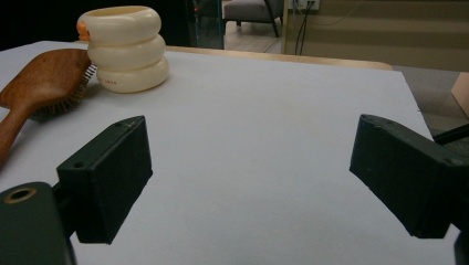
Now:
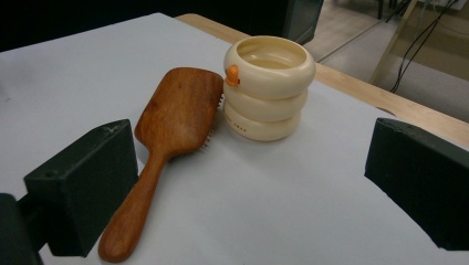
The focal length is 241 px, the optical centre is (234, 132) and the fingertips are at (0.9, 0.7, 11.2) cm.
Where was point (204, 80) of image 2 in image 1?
[69, 53]
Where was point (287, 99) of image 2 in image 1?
[141, 43]
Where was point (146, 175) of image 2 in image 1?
[5, 122]
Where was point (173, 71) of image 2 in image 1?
[39, 54]
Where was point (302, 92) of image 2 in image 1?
[155, 34]
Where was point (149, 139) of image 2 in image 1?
[10, 98]
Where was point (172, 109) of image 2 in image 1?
[34, 75]
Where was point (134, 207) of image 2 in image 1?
out of view
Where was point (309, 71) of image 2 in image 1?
[152, 15]
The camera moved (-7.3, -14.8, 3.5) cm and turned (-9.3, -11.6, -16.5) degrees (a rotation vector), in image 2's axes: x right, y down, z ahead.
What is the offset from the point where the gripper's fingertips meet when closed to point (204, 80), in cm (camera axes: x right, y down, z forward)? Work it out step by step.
Same point in image 1: (69, 53)
Lens distortion: small
With the camera's turn undone = (69, 53) rotated by (9.3, 11.6, 16.5) degrees = (155, -19)
Parallax in y = -19 - 80 = -99 px
Pixels from centre = -19 - 132 = -151 px
Depth = (focal length · move down - pixels from centre · move ahead) / parallax = (241 · (-14.8) - (-151) · 3.5) / (-99) = (-3566.8 - (-528.5)) / (-99) = -3038.3 / (-99) = 30.7 cm
Right of the camera = (x - centre x) · depth / focal length = (204 - 234) · 30.7 / 241 = -3.8 cm
Down from the camera = (y - centre y) · depth / focal length = (80 - 132) · 30.7 / 241 = -6.6 cm
From the fingertips = (right, down, depth) - fingertips = (-3.8, -6.6, 30.7) - (0.9, 0.7, 11.2) = (-4.7, -7.3, 19.5) cm
Between the fingers? no
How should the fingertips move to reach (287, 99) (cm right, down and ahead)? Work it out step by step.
Same point in image 1: (141, 43)
Lens distortion: small
With the camera's turn undone = (141, 43) rotated by (9.3, 11.6, 16.5) degrees = (223, -16)
Parallax in y = -16 - 99 = -115 px
Pixels from centre = -16 - 132 = -148 px
Depth = (focal length · move down - pixels from centre · move ahead) / parallax = (241 · (-14.8) - (-148) · 3.5) / (-115) = (-3566.8 - (-518)) / (-115) = -3048.8 / (-115) = 26.5 cm
Right of the camera = (x - centre x) · depth / focal length = (287 - 234) · 26.5 / 241 = 5.8 cm
Down from the camera = (y - centre y) · depth / focal length = (99 - 132) · 26.5 / 241 = -3.6 cm
From the fingertips = (right, down, depth) - fingertips = (5.8, -3.6, 26.5) - (0.9, 0.7, 11.2) = (4.9, -4.3, 15.3) cm
Between the fingers? no
